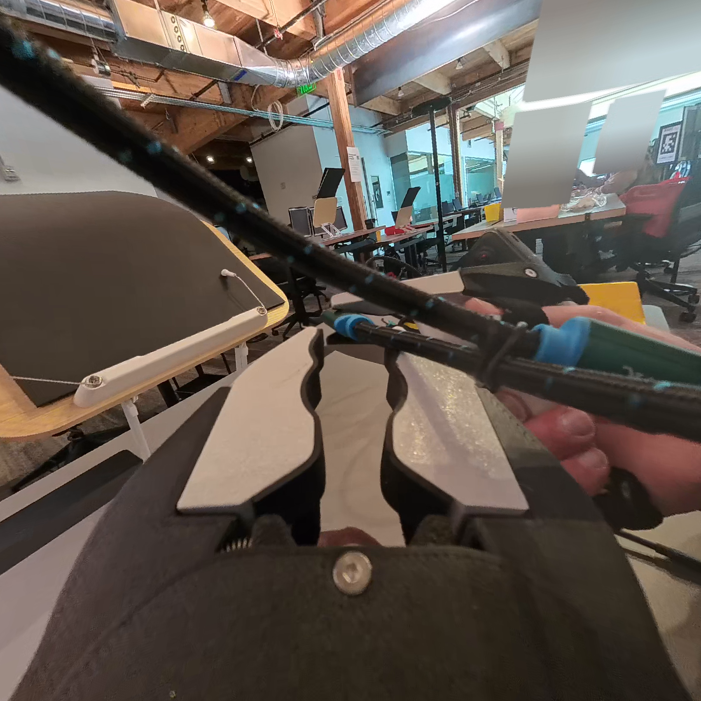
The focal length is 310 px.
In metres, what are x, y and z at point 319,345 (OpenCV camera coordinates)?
(-0.012, -0.002, 0.120)

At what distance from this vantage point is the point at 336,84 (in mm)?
4100

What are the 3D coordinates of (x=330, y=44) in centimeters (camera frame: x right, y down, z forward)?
(-22.5, -345.4, 361.5)

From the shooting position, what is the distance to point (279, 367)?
101mm

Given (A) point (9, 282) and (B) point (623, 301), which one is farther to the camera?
(B) point (623, 301)

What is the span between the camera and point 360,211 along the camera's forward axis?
465.6 cm

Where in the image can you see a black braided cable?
[232, 208]

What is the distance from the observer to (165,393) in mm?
1956

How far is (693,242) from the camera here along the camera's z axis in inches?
74.30

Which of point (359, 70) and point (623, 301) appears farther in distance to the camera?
point (359, 70)

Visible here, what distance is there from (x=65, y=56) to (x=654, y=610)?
5007mm

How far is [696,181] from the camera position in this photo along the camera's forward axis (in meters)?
1.695

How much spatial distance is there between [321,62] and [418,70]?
1.148 m

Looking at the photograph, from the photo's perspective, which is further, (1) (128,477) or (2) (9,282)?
(1) (128,477)

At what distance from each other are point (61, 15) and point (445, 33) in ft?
11.420

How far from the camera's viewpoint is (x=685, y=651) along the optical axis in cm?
17.0

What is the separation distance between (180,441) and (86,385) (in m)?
0.260

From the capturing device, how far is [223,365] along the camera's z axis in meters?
2.957
